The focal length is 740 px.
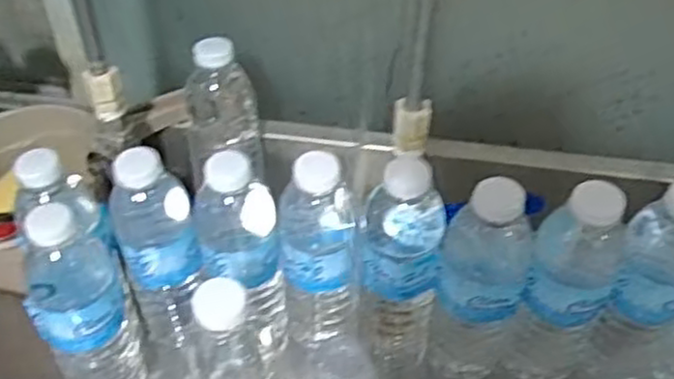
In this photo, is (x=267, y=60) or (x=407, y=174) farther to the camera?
(x=267, y=60)

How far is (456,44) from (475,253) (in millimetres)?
268

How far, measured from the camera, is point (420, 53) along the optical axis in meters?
0.731

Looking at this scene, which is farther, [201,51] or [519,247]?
[201,51]

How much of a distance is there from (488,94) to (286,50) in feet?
0.712

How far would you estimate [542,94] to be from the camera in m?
0.706

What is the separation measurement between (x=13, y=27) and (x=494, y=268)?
2.028ft

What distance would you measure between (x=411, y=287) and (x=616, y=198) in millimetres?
151

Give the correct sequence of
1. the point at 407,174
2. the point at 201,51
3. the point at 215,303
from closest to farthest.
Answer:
the point at 215,303, the point at 407,174, the point at 201,51

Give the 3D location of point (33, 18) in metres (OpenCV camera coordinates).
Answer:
(-0.329, -0.184, 0.794)

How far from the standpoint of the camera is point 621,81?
70.2 centimetres

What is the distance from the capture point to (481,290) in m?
0.522

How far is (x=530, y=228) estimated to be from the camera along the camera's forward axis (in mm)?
514

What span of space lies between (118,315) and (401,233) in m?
0.216

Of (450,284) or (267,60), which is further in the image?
(267,60)

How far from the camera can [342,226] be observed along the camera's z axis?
0.536 meters

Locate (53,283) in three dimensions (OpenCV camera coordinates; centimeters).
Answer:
(-19.5, 6.5, 49.3)

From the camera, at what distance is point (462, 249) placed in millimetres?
518

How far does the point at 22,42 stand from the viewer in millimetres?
844

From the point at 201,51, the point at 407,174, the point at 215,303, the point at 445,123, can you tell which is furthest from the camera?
the point at 445,123

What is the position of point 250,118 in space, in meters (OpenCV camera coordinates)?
(-0.075, -0.061, 0.641)

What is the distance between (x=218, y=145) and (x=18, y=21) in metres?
0.346

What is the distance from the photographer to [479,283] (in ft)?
1.708
